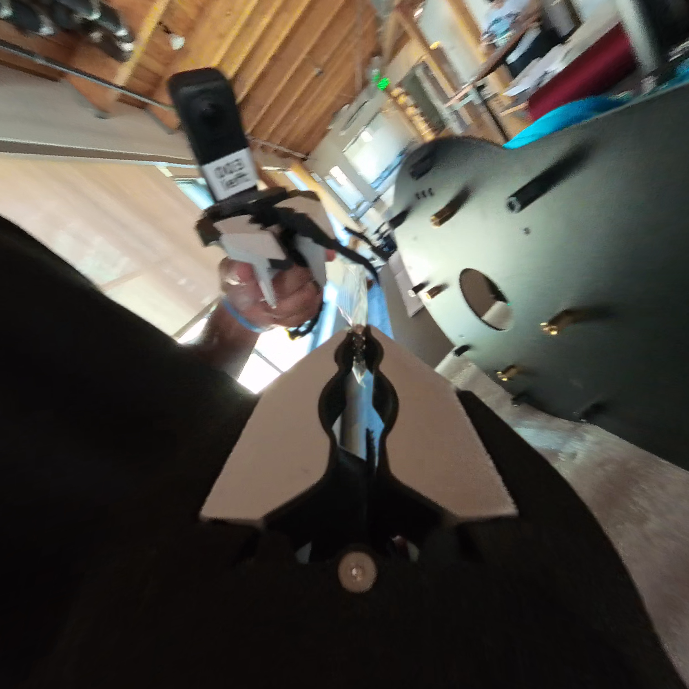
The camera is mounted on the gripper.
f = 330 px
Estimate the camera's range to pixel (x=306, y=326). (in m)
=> Maybe 3.276 m.
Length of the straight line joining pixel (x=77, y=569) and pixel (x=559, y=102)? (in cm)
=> Roughly 73.1 cm in a straight line.
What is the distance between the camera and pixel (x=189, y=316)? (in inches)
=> Looks like 92.2 in.
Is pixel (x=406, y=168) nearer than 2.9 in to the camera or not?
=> no
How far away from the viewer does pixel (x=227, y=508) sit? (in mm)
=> Pixel (x=227, y=508) sits about 65 mm away.
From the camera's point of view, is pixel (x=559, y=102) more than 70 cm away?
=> no
